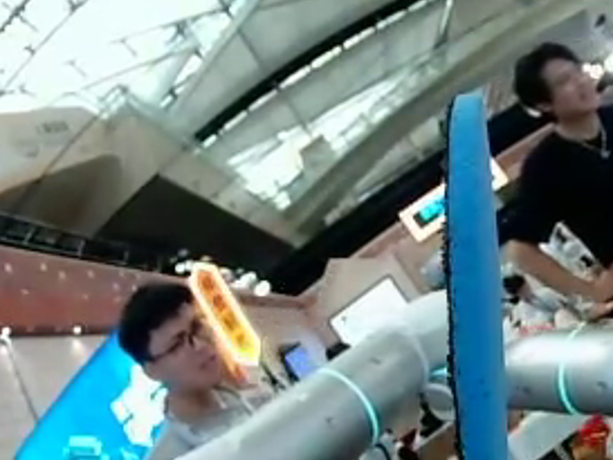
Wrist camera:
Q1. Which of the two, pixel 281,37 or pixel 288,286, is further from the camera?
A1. Pixel 288,286

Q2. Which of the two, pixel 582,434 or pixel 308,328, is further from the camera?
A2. Pixel 308,328

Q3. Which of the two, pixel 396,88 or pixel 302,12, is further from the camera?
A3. Pixel 396,88

